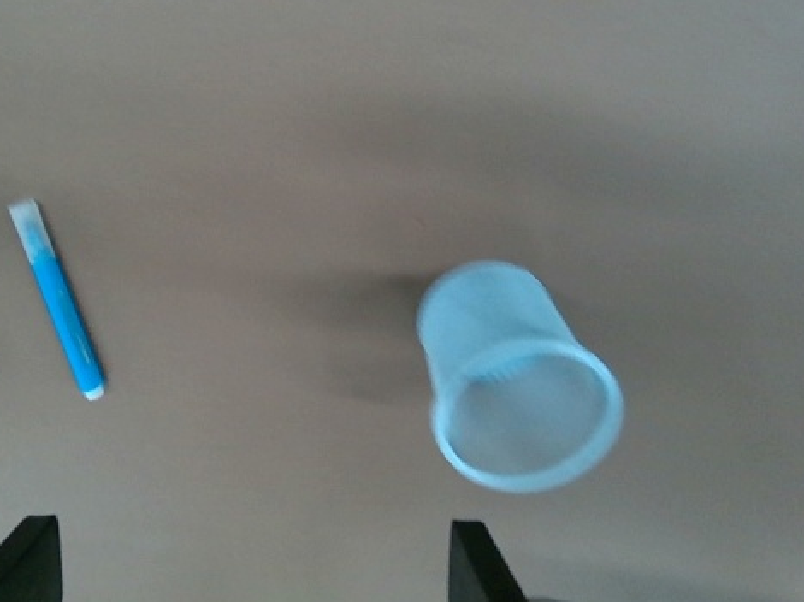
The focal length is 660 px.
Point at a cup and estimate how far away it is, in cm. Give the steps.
Position in the image: (526, 404)
Edge pixels: (430, 290), (577, 476)
Size in pixels = √((577 - 430)² + (476 - 290)²) = 237 px
Physical size ≈ 13.0 cm
Distance = focal length · physical size / size in pixels = 660 · 13.0 / 237 = 36.2 cm
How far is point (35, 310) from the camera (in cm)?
41.5
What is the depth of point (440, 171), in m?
0.368
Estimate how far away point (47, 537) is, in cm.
14.2
